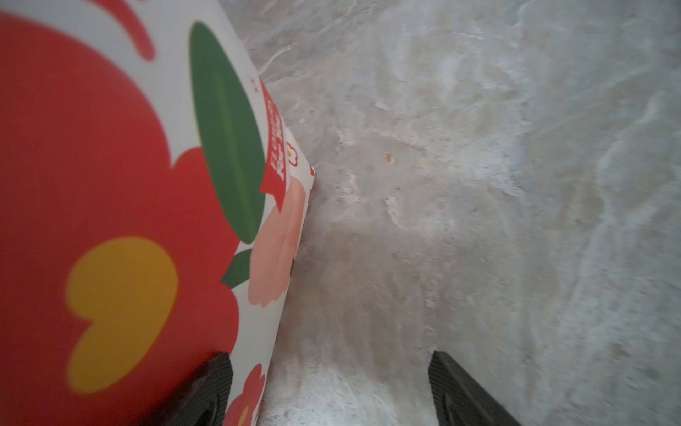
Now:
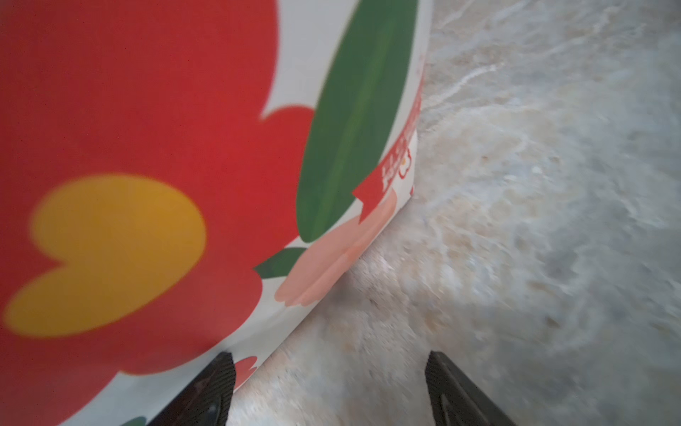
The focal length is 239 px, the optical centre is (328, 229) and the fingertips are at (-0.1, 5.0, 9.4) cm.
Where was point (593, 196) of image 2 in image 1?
[325, 132]
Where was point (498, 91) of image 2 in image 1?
[289, 66]
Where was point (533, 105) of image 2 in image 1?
[306, 74]
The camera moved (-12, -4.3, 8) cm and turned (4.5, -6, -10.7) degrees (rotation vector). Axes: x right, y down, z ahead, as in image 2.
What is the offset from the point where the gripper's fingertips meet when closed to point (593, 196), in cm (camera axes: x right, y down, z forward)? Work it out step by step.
In image 1: (325, 132)
Lens distortion: small
Without the rotation = (325, 132) rotated by (-4.5, 6, 10.7) degrees = (366, 156)
Shift in x = 366 − 593 = -227 px
Pixels from centre = 366 − 328 = 38 px
Depth = (focal length × move right − pixels from centre × move ahead) / shift = (239 × (-12) − 38 × 8) / (-227) = (-2868 − 304) / (-227) = -3172 / (-227) = 14.0 cm
Right of the camera = (x − centre x) × depth / focal length = (593 − 328) × 14.0 / 239 = 15.5 cm
Down from the camera = (y − centre y) × depth / focal length = (196 − 229) × 14.0 / 239 = -1.9 cm
Offset = (right, down, depth) − fingertips = (15.5, -1.9, 14.0) − (-0.1, 5.0, 9.4) = (15.6, -6.9, 4.6) cm
Would the fingertips close on that exact spot? no
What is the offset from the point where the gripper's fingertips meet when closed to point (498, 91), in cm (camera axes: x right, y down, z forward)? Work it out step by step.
In image 1: (289, 66)
Lens distortion: small
Without the rotation = (289, 66) rotated by (-4.5, 6, 10.7) degrees = (343, 91)
Shift in x = 343 − 498 = -155 px
Pixels from centre = 343 − 328 = 15 px
Depth = (focal length × move right − pixels from centre × move ahead) / shift = (239 × (-12) − 15 × 8) / (-155) = (-2868 − 120) / (-155) = -2988 / (-155) = 19.3 cm
Right of the camera ≈ 13.8 cm
Down from the camera ≈ -10.4 cm
Offset = (right, down, depth) − fingertips = (13.8, -10.4, 19.3) − (-0.1, 5.0, 9.4) = (13.9, -15.4, 9.9) cm
Would the fingertips close on that exact spot? no
